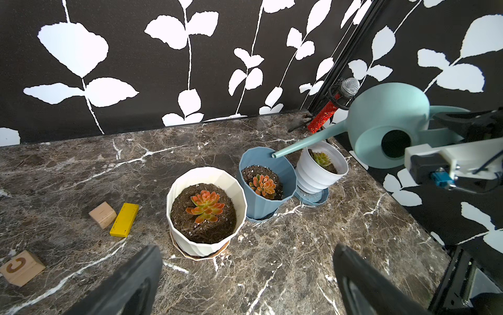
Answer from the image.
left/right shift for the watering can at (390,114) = Right: 24.4 centimetres.
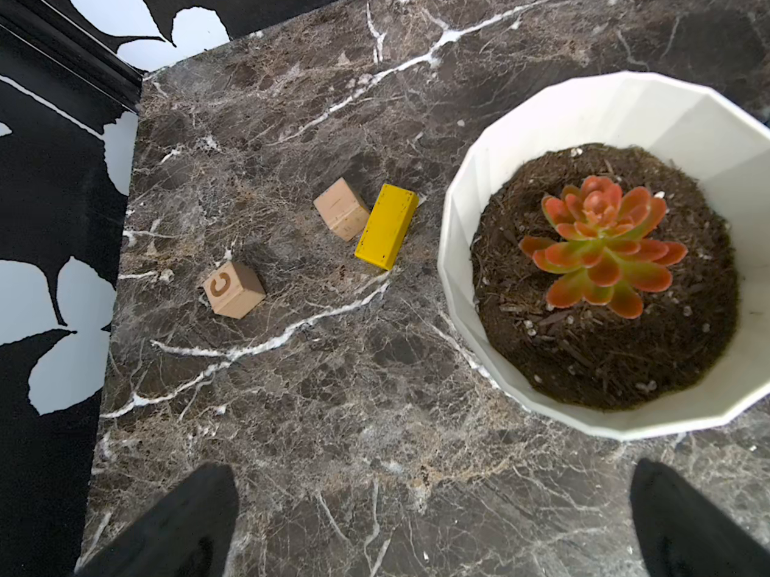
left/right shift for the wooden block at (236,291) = Left: 15.0 centimetres.
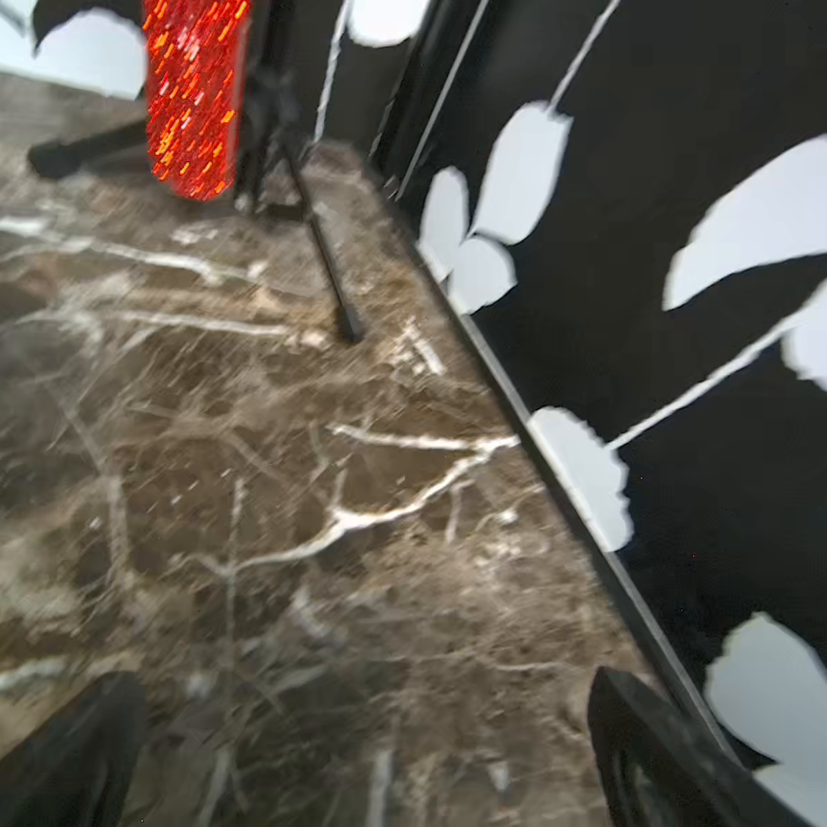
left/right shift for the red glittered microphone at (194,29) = Left: 6.2 centimetres.
